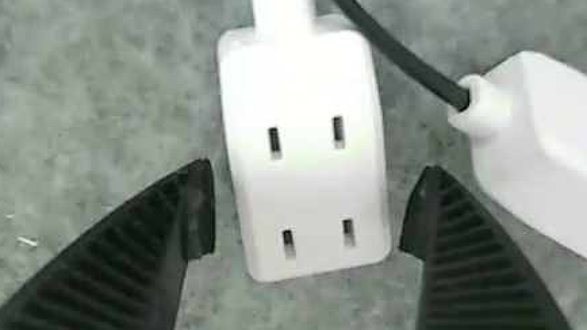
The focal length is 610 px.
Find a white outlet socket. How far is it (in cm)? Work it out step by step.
Location: (306, 152)
Endpoints: (226, 142), (382, 120)
Apparent span = sqrt((382 - 226)**2 + (142 - 120)**2) = 158 px
Actual span ~ 3.0 cm
Distance from the camera = focal length * actual span / apparent span = 610 * 3.0 / 158 = 11.6 cm
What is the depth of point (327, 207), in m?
0.12
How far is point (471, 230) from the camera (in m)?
0.10
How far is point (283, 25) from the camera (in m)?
0.11
